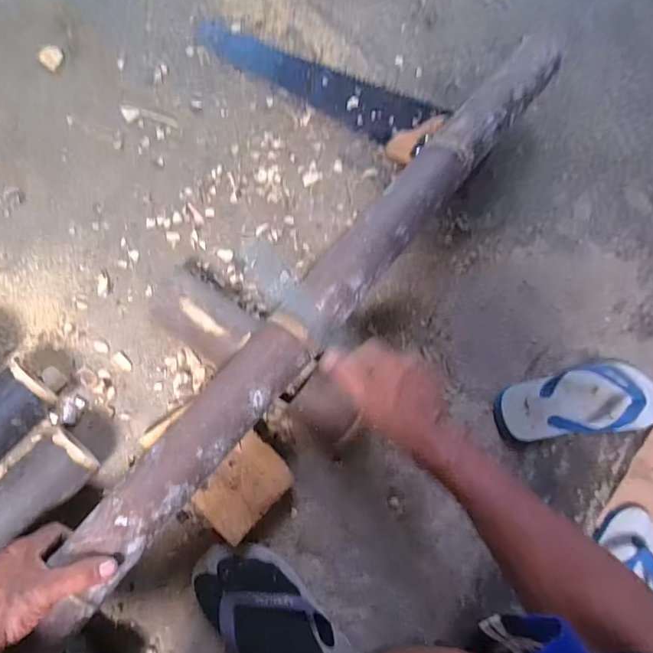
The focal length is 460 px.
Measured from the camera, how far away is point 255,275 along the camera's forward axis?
64.3 centimetres

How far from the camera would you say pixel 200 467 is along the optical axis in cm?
44.9

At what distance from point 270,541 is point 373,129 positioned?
0.606m

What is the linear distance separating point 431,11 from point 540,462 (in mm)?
714

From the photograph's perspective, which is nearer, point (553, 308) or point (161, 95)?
point (161, 95)

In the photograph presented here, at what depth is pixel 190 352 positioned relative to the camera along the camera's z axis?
0.582 m

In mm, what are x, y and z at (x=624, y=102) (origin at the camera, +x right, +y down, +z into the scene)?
(467, -351, 899)

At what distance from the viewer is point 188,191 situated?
0.641 meters

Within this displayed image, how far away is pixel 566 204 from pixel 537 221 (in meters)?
0.062

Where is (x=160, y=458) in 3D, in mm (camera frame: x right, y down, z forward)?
(-173, 138, 439)

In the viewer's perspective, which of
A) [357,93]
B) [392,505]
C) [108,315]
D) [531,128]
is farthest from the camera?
[531,128]

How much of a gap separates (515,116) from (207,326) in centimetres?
51.5

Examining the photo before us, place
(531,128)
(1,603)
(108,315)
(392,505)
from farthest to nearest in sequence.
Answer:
(531,128), (392,505), (108,315), (1,603)

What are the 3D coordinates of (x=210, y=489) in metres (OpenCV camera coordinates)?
(-0.139, 0.195, 0.508)

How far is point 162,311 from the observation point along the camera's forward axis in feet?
1.765

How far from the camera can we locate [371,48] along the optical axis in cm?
78.1

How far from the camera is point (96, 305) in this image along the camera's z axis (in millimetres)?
558

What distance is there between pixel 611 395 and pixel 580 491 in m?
0.145

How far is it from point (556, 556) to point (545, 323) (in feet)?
1.503

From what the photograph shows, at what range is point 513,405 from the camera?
0.692 meters

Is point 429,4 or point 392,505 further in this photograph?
point 429,4

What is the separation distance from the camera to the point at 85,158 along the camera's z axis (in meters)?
0.602

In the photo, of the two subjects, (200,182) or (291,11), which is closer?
(200,182)
